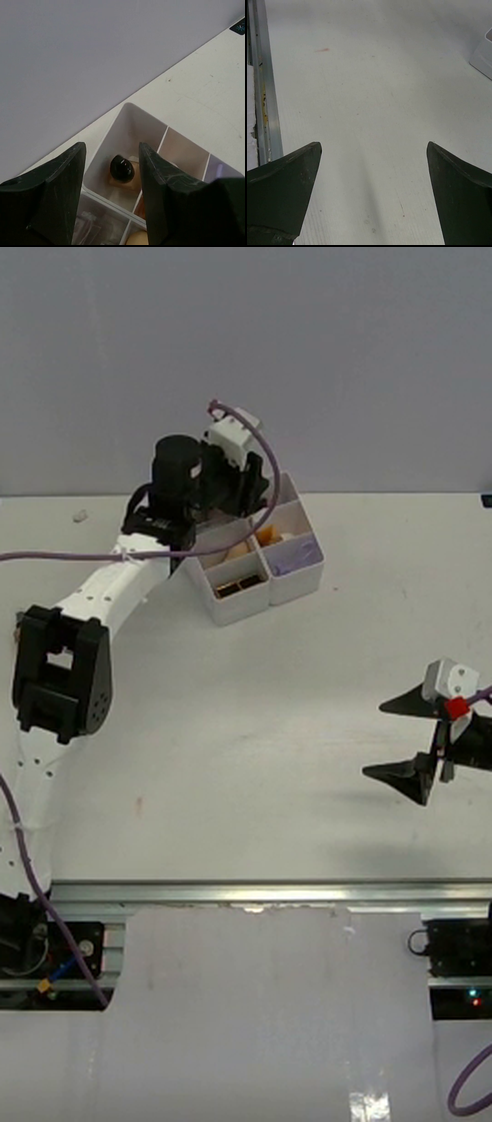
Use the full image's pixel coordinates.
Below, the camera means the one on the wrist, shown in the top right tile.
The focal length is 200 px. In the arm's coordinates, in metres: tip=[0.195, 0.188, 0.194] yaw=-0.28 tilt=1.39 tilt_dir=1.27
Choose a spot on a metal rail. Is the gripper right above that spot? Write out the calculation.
Metal rail: at (262, 92)
Spot straight below the gripper: (364, 191)
Offset right in the image ~ -0.200 m
Offset up in the image ~ 0.175 m
Image right, in the arm's axes = (cos(yaw), sin(yaw)) = (cos(-0.28), sin(-0.28)) = (0.961, -0.276)
Image up, in the arm's axes = (-sin(yaw), cos(yaw)) = (0.276, 0.961)
Move = offset right * image right + offset up * image up = -0.200 * (0.961, -0.276) + 0.175 * (0.276, 0.961) = (-0.144, 0.223) m
Goal = tip + move = (0.195, 0.188) + (-0.144, 0.223) = (0.051, 0.411) m
Length of the move = sqrt((-0.144)**2 + 0.223**2) = 0.265 m
Lined up (within 0.02 m)? 0.265 >= 0.02, so no
